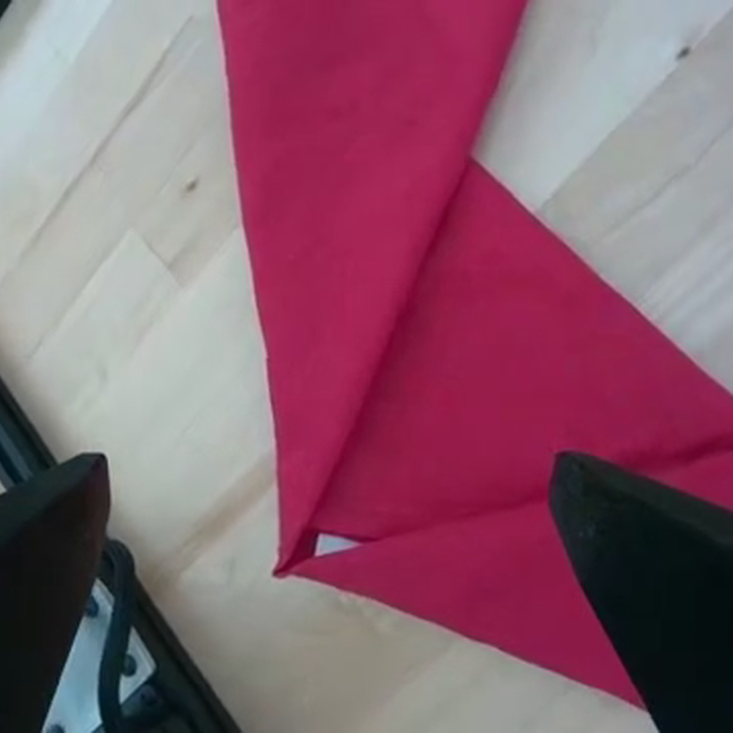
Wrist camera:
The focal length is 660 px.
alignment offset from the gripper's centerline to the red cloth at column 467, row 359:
right: 6.0 cm, down: 2.3 cm
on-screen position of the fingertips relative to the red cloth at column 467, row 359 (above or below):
below
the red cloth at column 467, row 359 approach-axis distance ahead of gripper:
13.5 cm
